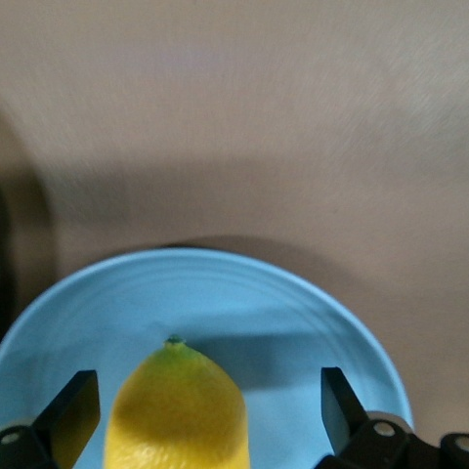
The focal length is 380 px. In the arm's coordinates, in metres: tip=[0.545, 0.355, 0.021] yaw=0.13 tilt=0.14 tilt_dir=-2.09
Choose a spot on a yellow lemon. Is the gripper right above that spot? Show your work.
Yellow lemon: at (180, 409)
Going straight down, the gripper lands at: (210, 373)
Gap right in the image ~ -0.008 m
Gap up in the image ~ 0.002 m
Image right, in the arm's axes = (cos(yaw), sin(yaw)) = (cos(0.13), sin(0.13)) = (0.992, 0.130)
Image up, in the arm's axes = (-sin(yaw), cos(yaw)) = (-0.130, 0.992)
Move = gap right * image right + gap up * image up = -0.008 * (0.992, 0.130) + 0.002 * (-0.130, 0.992) = (-0.008, 0.001) m
New position = tip + move = (0.545, 0.355) + (-0.008, 0.001) = (0.537, 0.356) m
Distance to move = sqrt((-0.008)**2 + 0.001**2) = 0.008 m
Lined up (within 0.02 m)? 0.008 < 0.02, so yes
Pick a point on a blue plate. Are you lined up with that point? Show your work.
Blue plate: at (312, 322)
Going straight down, the gripper lands at: (210, 373)
Gap right in the image ~ 0.044 m
Gap up in the image ~ 0.020 m
Image right, in the arm's axes = (cos(yaw), sin(yaw)) = (cos(0.13), sin(0.13)) = (0.992, 0.130)
Image up, in the arm's axes = (-sin(yaw), cos(yaw)) = (-0.130, 0.992)
Move = gap right * image right + gap up * image up = 0.044 * (0.992, 0.130) + 0.020 * (-0.130, 0.992) = (0.041, 0.026) m
New position = tip + move = (0.545, 0.355) + (0.041, 0.026) = (0.586, 0.381) m
Distance to move = sqrt(0.041**2 + 0.026**2) = 0.049 m
Lined up (within 0.02 m)? 0.049 >= 0.02, so no
